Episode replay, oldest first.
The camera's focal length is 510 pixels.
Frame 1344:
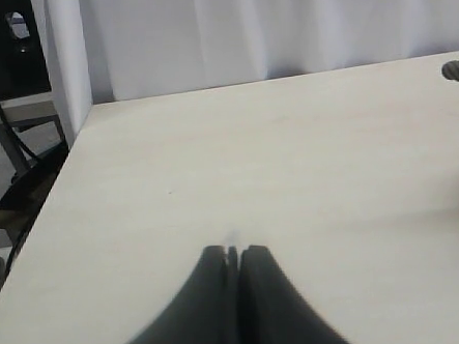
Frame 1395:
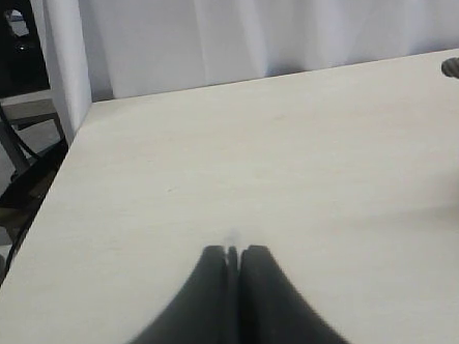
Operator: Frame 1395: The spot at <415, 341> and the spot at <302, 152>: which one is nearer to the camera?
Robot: the spot at <415, 341>
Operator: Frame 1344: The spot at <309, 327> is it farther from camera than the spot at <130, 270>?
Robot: no
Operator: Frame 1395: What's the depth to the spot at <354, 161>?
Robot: around 476 millimetres
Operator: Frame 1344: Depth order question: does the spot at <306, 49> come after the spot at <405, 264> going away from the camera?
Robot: yes
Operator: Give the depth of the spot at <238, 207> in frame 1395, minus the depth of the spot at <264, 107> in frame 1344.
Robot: -160 millimetres
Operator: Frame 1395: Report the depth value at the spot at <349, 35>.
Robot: around 649 millimetres
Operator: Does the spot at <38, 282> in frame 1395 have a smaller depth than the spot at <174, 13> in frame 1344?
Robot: yes
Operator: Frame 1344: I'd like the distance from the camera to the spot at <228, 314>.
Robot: around 85 millimetres
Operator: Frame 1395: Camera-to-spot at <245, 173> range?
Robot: around 489 millimetres
